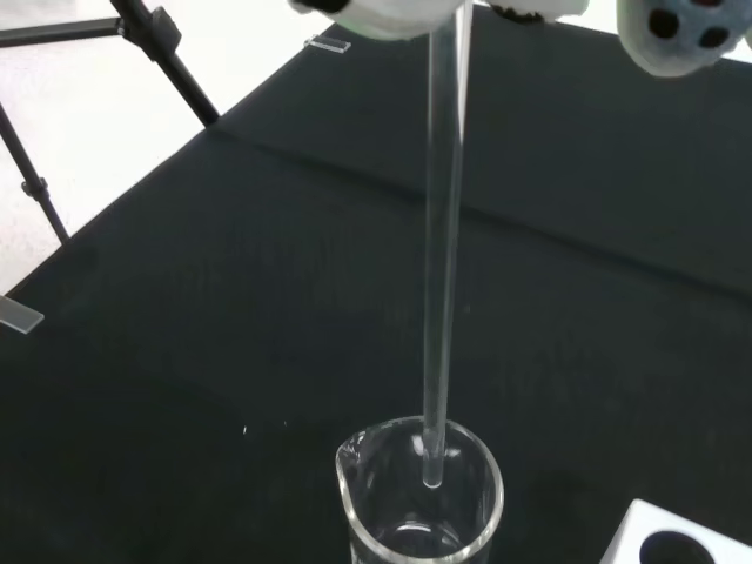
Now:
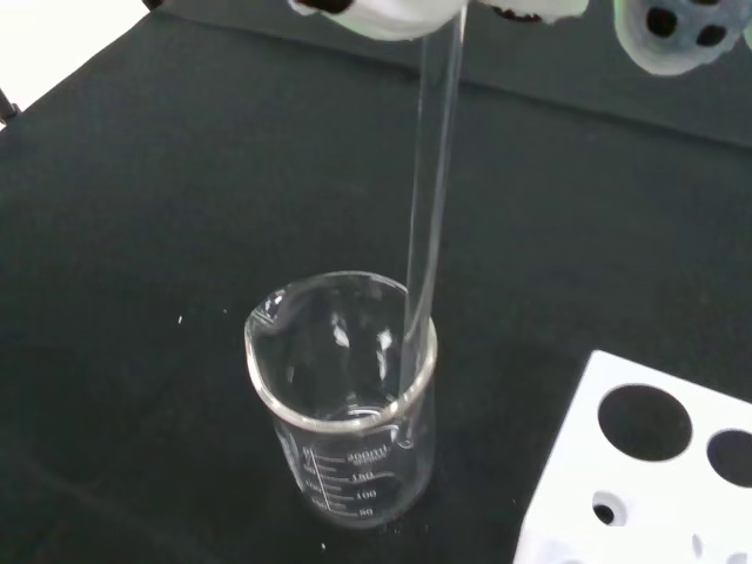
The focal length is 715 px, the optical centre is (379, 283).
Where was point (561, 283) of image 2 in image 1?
[587, 413]
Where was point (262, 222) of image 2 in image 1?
[316, 339]
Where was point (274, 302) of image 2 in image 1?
[357, 441]
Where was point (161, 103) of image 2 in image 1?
[220, 219]
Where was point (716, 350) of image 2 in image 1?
[726, 484]
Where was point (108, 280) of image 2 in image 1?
[178, 389]
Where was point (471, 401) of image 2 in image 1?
[512, 523]
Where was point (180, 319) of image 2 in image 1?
[244, 429]
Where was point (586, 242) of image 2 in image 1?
[609, 374]
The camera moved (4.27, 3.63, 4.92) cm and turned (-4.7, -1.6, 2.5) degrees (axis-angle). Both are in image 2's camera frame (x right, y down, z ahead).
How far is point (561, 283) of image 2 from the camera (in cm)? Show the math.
Same point in image 1: (587, 413)
Lens distortion: small
Corrected for the turn = (587, 413) rotated by (4.7, 1.6, -2.5) degrees = (611, 344)
Parallax in y = 344 − 283 = 61 px
Pixels from centre = 344 − 283 = 61 px
Depth = (focal length × move down − pixels from centre × move ahead) ÷ parallax = (715 × 3.63 − 61 × 4.92) ÷ 61 = (2595.45 − 300.12) ÷ 61 = 2295.33 ÷ 61 = 37.6 cm
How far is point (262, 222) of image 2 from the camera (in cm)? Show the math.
Same point in image 1: (316, 339)
Lens distortion: small
Corrected for the turn = (316, 339) rotated by (4.7, 1.6, -2.5) degrees = (337, 282)
Parallax in x = 337 − 262 = 75 px
Pixels from centre = 337 − 379 = -42 px
Depth = (focal length × move right − pixels from centre × move ahead) ÷ parallax = (715 × 4.27 − (-42) × 4.92) ÷ 75 = (3053.05 − (-206.64)) ÷ 75 = 3259.69 ÷ 75 = 43.5 cm
